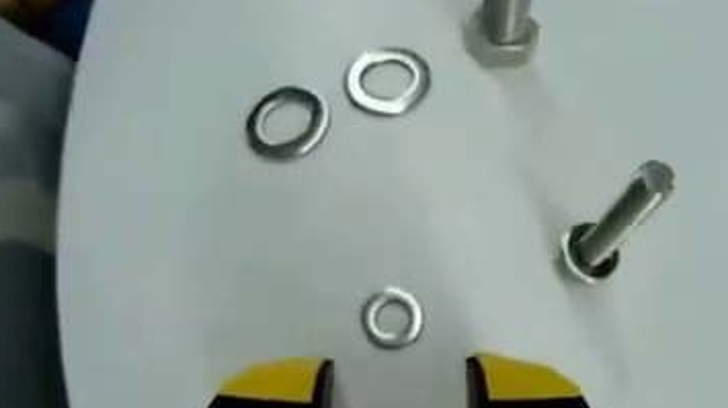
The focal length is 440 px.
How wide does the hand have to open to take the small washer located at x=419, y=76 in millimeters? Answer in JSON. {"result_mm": 35}
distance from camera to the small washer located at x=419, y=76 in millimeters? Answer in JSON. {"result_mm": 180}
